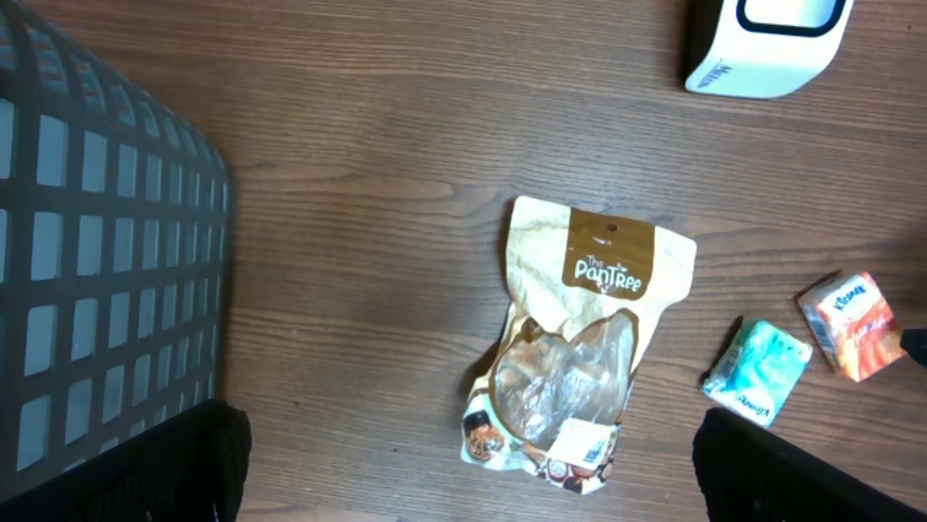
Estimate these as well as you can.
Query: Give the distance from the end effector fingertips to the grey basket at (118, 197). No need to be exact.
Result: Approx. 9 inches
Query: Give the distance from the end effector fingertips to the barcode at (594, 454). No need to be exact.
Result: Approx. 13 inches
